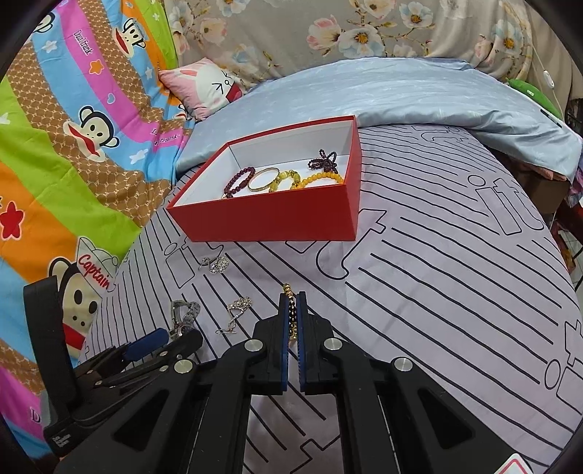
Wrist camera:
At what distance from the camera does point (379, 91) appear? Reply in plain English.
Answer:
The scene depth at point (379, 91) is 44.4 cm.
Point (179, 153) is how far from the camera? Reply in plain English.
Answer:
From where the picture was taken, point (179, 153) is about 54.7 cm away.
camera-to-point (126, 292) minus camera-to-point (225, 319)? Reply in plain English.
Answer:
Point (126, 292) sits deeper in the scene than point (225, 319), by 7.7 cm.
